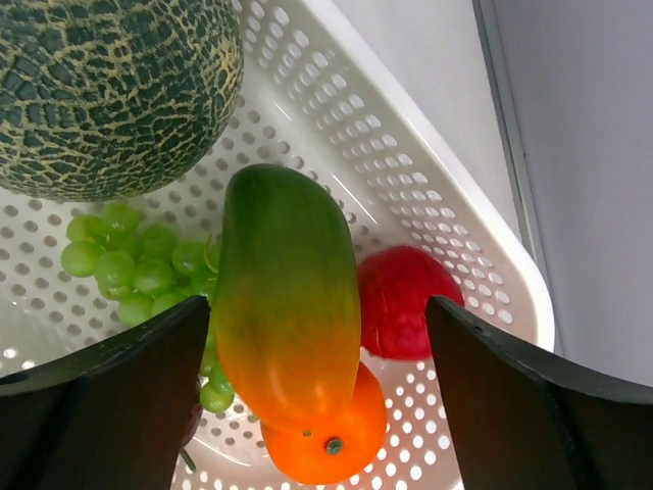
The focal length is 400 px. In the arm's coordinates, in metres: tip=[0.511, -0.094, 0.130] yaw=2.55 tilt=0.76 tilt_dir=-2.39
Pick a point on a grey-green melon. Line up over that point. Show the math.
Grey-green melon: pixel (118, 89)
Spot straight below the gripper: (316, 302)
Offset right in the picture ≈ -0.061 m
Offset up in the picture ≈ 0.070 m
Picture right, in the arm's axes = (cos(yaw), sin(yaw)) = (cos(2.55), sin(2.55)) = (-0.830, 0.558)
Picture up, in the arm's axes = (-sin(yaw), cos(yaw)) = (-0.558, -0.830)
Move = offset right × picture right + offset up × picture up = -0.061 × (-0.830, 0.558) + 0.070 × (-0.558, -0.830) = (0.012, -0.092) m
Target = tip + move = (0.511, -0.094) + (0.012, -0.092) = (0.523, -0.186) m
Length of the move = √(0.012² + (-0.092)²) = 0.093 m
Lined up to begin with (within 0.02 m)? 0.093 ≥ 0.02, so no
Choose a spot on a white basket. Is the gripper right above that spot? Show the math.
White basket: pixel (322, 111)
Spot straight below the gripper: (316, 302)
Offset right in the picture ≈ 0.016 m
Offset up in the picture ≈ 0.082 m
Picture right, in the arm's axes = (cos(yaw), sin(yaw)) = (cos(2.55), sin(2.55)) = (-0.830, 0.558)
Picture up, in the arm's axes = (-sin(yaw), cos(yaw)) = (-0.558, -0.830)
Move = offset right × picture right + offset up × picture up = 0.016 × (-0.830, 0.558) + 0.082 × (-0.558, -0.830) = (-0.059, -0.059) m
Target = tip + move = (0.511, -0.094) + (-0.059, -0.059) = (0.452, -0.153) m
Length of the move = √((-0.059)² + (-0.059)²) = 0.083 m
Lined up (within 0.02 m)? 0.083 ≥ 0.02, so no
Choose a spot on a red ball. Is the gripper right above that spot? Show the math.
Red ball: pixel (402, 276)
Spot straight below the gripper: (316, 302)
Offset right in the picture ≈ 0.058 m
Offset up in the picture ≈ -0.003 m
Picture right, in the arm's axes = (cos(yaw), sin(yaw)) = (cos(2.55), sin(2.55)) = (-0.830, 0.558)
Picture up, in the arm's axes = (-sin(yaw), cos(yaw)) = (-0.558, -0.830)
Move = offset right × picture right + offset up × picture up = 0.058 × (-0.830, 0.558) + (-0.003) × (-0.558, -0.830) = (-0.046, 0.035) m
Target = tip + move = (0.511, -0.094) + (-0.046, 0.035) = (0.465, -0.059) m
Length of the move = √((-0.046)² + 0.035²) = 0.058 m
Lined up (within 0.02 m)? 0.058 ≥ 0.02, so no
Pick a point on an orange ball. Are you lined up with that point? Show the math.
Orange ball: pixel (339, 448)
Spot straight below the gripper: (316, 302)
Offset right in the picture ≈ 0.023 m
Offset up in the picture ≈ -0.097 m
Picture right, in the arm's axes = (cos(yaw), sin(yaw)) = (cos(2.55), sin(2.55)) = (-0.830, 0.558)
Picture up, in the arm's axes = (-sin(yaw), cos(yaw)) = (-0.558, -0.830)
Move = offset right × picture right + offset up × picture up = 0.023 × (-0.830, 0.558) + (-0.097) × (-0.558, -0.830) = (0.035, 0.093) m
Target = tip + move = (0.511, -0.094) + (0.035, 0.093) = (0.546, -0.001) m
Length of the move = √(0.035² + 0.093²) = 0.099 m
Lined up (within 0.02 m)? 0.099 ≥ 0.02, so no
